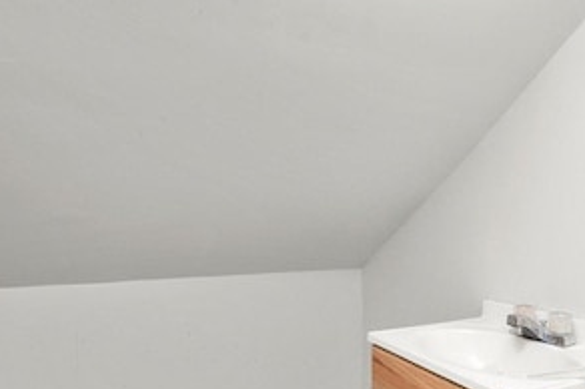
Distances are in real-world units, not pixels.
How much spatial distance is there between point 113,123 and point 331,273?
1.20 metres

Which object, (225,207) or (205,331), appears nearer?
(225,207)

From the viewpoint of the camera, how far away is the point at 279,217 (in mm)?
1680

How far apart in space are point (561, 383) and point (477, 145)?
0.87 m

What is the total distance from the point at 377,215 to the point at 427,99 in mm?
580

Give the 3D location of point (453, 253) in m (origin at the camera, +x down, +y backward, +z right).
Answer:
(0.22, -1.65, 0.59)

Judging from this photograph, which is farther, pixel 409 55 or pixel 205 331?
pixel 205 331

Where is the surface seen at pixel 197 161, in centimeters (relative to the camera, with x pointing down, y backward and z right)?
(-9, -139, -27)

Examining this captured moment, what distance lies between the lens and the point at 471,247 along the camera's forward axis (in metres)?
1.57

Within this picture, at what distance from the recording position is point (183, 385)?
1813 mm

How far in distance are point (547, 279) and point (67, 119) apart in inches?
53.5

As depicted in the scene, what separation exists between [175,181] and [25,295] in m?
0.70

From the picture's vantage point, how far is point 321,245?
1.91 m

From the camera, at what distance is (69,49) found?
1.06m

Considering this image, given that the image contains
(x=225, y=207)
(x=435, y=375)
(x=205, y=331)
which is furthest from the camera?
(x=205, y=331)

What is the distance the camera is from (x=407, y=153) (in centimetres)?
156

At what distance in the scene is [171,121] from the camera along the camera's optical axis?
125cm

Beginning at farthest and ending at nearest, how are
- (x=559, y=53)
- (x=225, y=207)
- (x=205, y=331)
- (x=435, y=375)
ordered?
(x=205, y=331) > (x=225, y=207) > (x=559, y=53) > (x=435, y=375)

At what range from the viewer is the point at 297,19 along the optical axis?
1094 mm

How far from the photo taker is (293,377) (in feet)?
6.55

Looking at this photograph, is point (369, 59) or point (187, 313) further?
point (187, 313)

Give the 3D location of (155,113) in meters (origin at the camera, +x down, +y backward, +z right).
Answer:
(-0.20, -1.22, -0.34)

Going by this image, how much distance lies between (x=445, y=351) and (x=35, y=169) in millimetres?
1236
